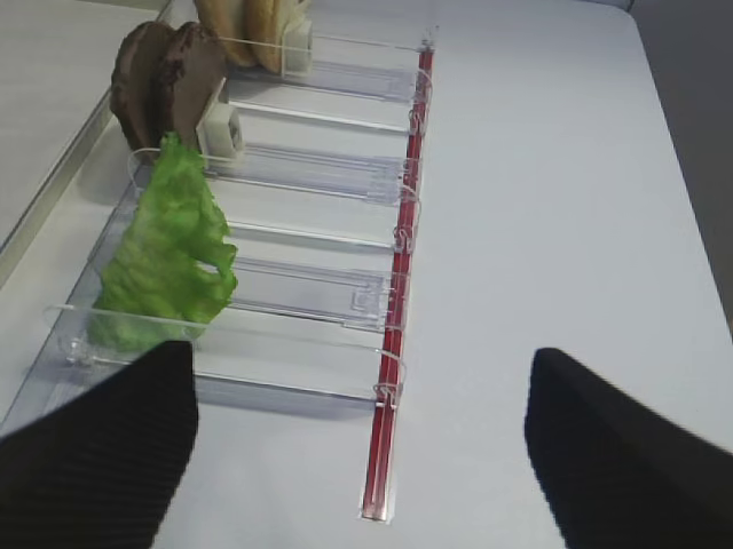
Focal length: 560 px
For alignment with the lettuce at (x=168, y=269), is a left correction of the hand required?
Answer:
Yes
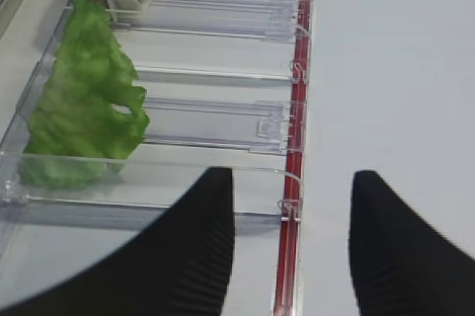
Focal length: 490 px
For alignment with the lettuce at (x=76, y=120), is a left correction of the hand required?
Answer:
Yes
